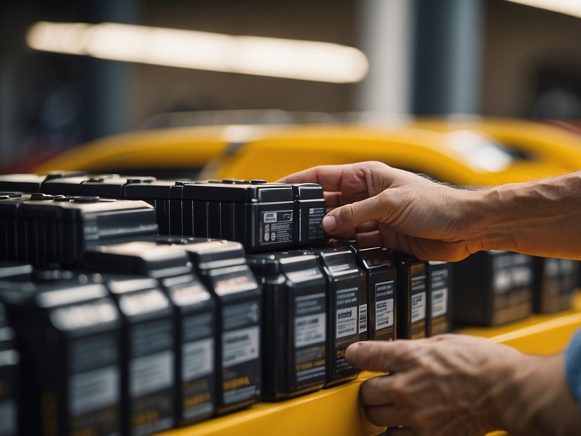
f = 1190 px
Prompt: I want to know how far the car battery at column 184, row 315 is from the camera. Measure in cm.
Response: Somewhere near 111.7 cm.

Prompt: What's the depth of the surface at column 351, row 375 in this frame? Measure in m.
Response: I'd say 1.290 m.

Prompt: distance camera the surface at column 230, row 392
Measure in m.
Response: About 1.172 m from the camera.

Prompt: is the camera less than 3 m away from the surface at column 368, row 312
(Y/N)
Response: Y

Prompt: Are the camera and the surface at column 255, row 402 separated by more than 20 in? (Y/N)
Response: Y

